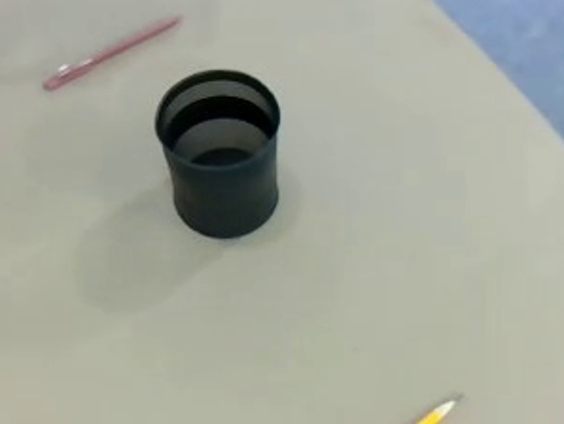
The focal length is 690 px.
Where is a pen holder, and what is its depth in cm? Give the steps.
Location: (216, 118)
Opposite edges: (217, 70), (217, 237)
Apparent size = 237 - 70 = 167 px
True size ~ 12.3 cm
Depth = focal length * true size / apparent size = 690 * 12.3 / 167 = 50.8 cm
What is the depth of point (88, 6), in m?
0.635
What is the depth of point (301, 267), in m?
0.504
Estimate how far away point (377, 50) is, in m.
0.590
